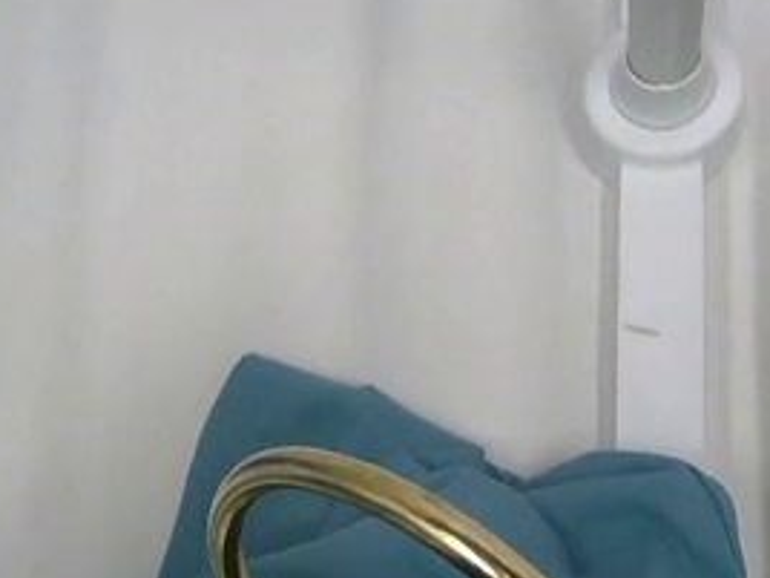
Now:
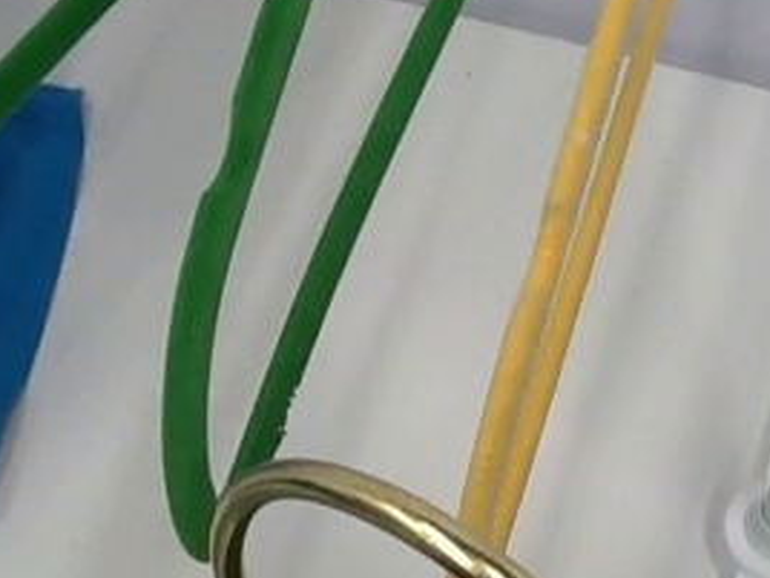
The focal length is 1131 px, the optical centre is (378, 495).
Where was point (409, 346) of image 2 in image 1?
[112, 23]
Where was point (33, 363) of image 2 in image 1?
out of view
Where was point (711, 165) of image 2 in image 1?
out of view
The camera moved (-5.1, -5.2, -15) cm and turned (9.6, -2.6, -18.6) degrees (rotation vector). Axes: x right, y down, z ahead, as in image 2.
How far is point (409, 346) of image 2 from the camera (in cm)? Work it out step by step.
Match in image 1: (112, 23)
Lens distortion: small
Without the rotation = (112, 23) rotated by (-9.6, 2.6, 18.6) degrees = (303, 185)
Parallax in y = 185 − 346 = -161 px
Pixels from centre = 185 − 495 = -310 px
Depth = (focal length × move down − pixels from centre × move ahead) ÷ parallax = (1131 × (-5.2) − (-310) × (-15)) ÷ (-161) = (-5881.2 − 4650) ÷ (-161) = -10531.2 ÷ (-161) = 65.4 cm
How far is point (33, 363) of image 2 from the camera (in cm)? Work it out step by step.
Match in image 1: out of view, so can't triangulate
Depth by eye ≈ 65.4 cm
